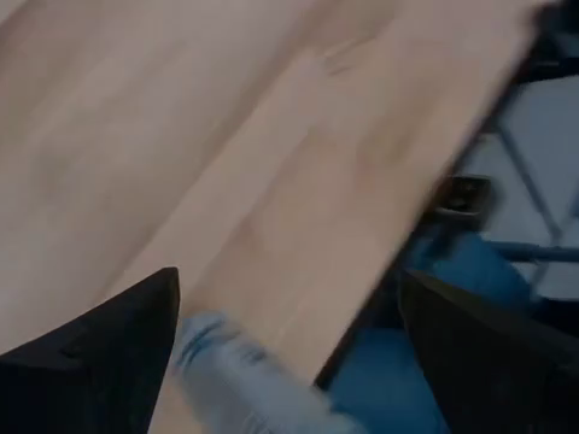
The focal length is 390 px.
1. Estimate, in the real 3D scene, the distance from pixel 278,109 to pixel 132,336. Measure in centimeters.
Around 25.4 cm, point to point.
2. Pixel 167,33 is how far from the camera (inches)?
Somewhere near 9.7 in.
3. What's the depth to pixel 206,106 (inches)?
It's 10.6 in away.
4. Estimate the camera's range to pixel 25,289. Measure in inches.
I'd estimate 8.7 in.
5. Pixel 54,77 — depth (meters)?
That's 0.216 m.
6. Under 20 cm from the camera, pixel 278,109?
Nope
